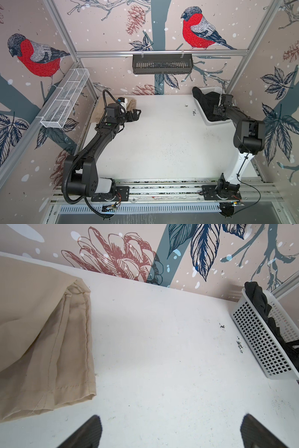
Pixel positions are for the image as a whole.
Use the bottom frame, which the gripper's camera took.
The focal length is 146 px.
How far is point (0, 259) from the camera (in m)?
0.247
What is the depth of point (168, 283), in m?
0.510
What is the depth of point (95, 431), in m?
0.088
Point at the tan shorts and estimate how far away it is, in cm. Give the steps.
Location: (20, 335)
Endpoints: (30, 262), (30, 415)
Size in pixels = 415 - 262 = 153 px
Physical size ≈ 23.6 cm
Depth = focal length × physical size / size in pixels = 146 × 23.6 / 153 = 22.5 cm
